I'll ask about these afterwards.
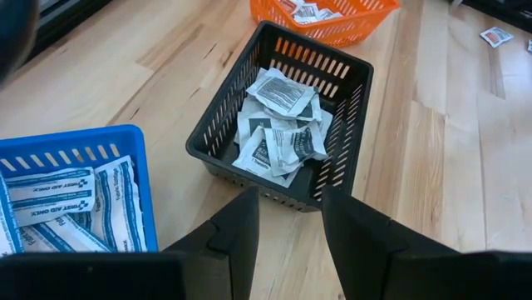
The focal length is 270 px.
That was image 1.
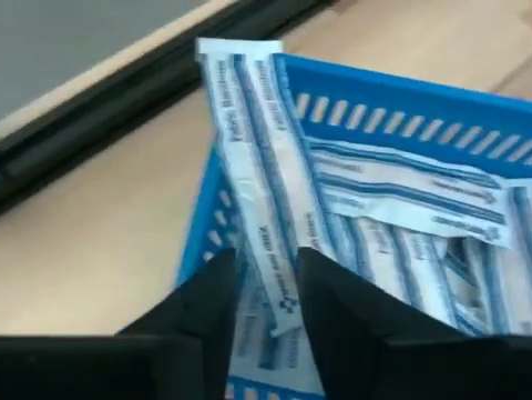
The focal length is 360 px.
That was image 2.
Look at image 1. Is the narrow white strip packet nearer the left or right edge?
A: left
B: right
A
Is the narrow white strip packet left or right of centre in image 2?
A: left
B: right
B
